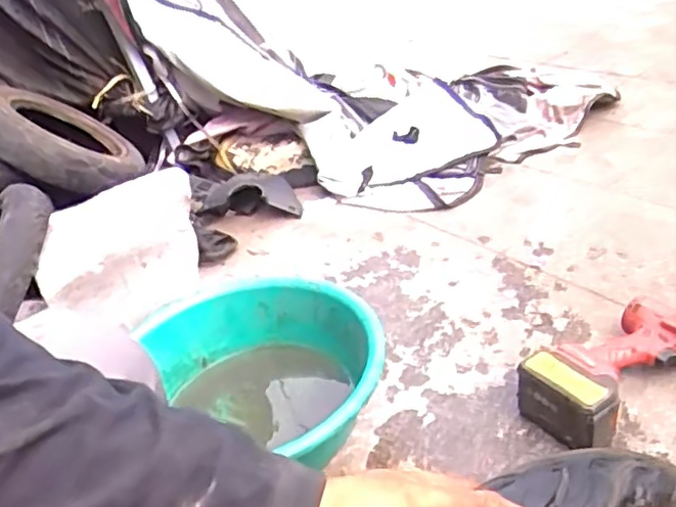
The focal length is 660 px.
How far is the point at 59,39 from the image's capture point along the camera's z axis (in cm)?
137.9

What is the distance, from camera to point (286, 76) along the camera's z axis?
1.51m

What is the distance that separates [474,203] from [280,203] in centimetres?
39.5

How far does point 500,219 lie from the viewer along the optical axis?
3.964ft

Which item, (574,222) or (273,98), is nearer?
(574,222)

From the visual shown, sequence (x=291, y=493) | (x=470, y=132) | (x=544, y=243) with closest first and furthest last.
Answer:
(x=291, y=493) < (x=544, y=243) < (x=470, y=132)

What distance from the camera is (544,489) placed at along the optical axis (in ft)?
1.06

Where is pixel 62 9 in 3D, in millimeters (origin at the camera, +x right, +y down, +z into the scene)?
(-565, -501, 1355)

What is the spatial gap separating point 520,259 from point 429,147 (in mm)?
455

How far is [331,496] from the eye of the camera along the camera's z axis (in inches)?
12.13

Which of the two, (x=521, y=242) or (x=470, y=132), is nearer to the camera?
(x=521, y=242)

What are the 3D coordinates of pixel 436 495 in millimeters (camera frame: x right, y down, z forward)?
(45, 110, 297)

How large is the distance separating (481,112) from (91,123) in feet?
2.89

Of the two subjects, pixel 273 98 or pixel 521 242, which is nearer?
pixel 521 242

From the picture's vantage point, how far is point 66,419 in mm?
301

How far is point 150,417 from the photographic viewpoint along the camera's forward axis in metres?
0.32

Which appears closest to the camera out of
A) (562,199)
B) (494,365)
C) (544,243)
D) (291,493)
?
(291,493)

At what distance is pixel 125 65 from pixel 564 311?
103.4cm

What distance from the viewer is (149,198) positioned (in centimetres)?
108.6

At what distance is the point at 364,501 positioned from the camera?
302mm

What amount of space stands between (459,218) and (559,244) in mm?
202

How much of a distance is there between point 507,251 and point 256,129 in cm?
66.8

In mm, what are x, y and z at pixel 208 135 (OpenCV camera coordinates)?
(-290, -264, 1468)
